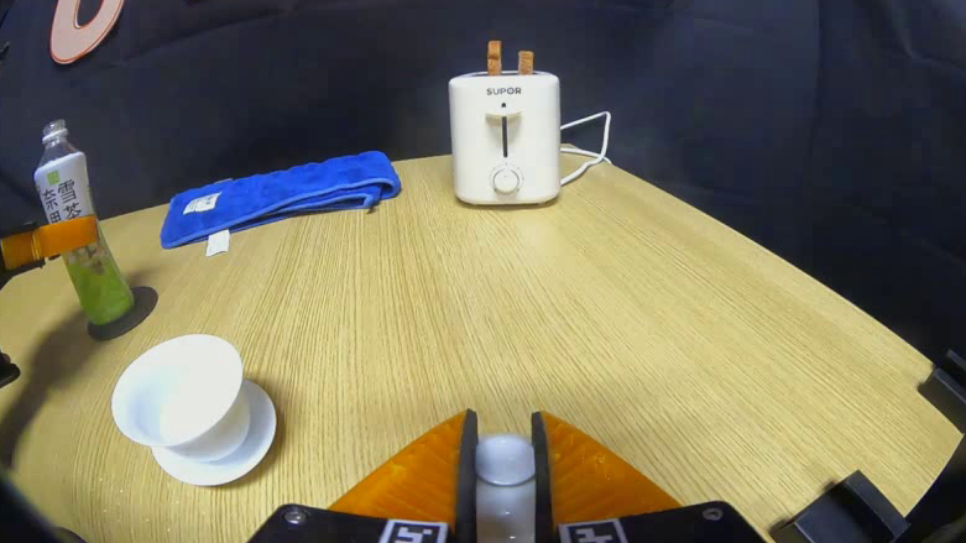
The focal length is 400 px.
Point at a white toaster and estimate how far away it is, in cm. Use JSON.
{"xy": [504, 104], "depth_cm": 42.4}
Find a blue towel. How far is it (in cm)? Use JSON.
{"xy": [344, 182], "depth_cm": 51.7}
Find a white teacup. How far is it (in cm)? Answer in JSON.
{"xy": [179, 411], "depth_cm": 13.2}
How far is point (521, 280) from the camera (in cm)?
33.6
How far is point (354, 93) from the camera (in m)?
0.59
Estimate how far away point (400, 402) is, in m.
0.21
